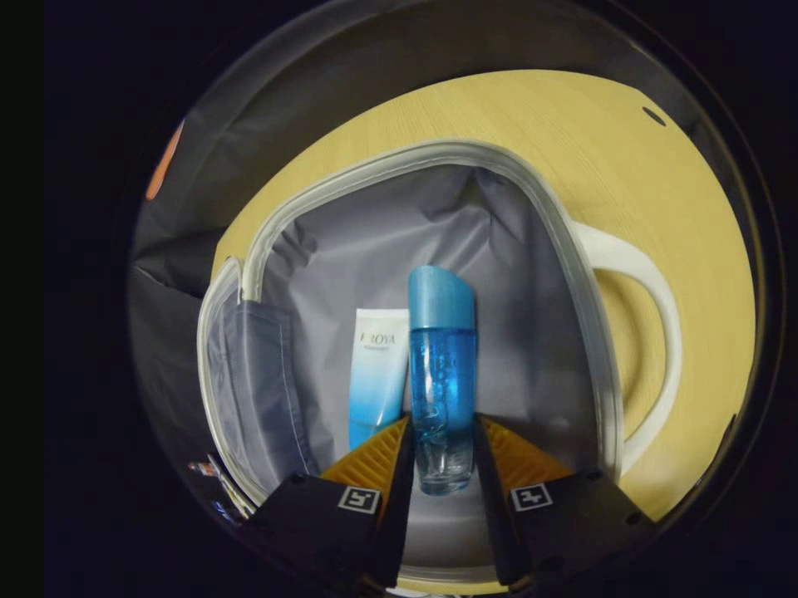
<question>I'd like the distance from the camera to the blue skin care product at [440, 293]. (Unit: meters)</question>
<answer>Approx. 0.166 m.</answer>
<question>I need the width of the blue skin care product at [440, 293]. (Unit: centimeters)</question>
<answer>Approx. 4.0 cm.</answer>
